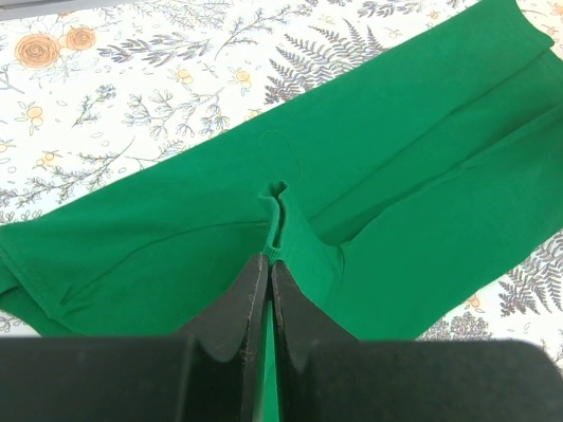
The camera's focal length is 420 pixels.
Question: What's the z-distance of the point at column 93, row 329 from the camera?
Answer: 12.2 in

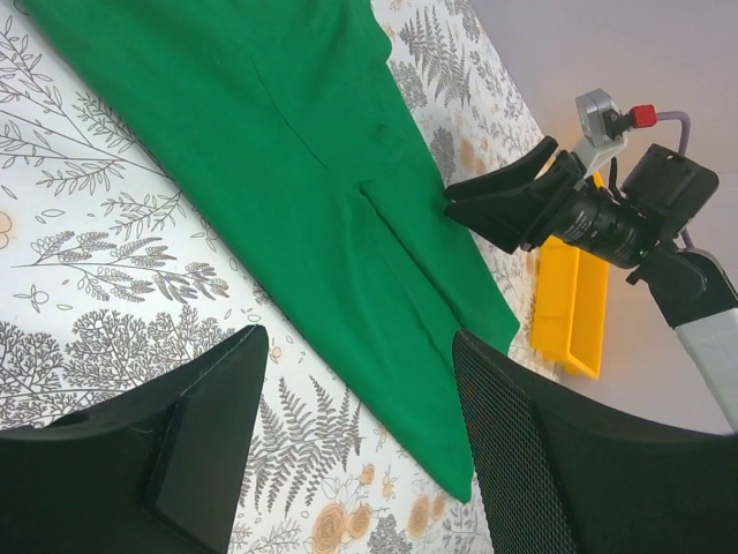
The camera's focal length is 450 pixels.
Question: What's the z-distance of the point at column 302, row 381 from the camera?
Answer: 13.2 in

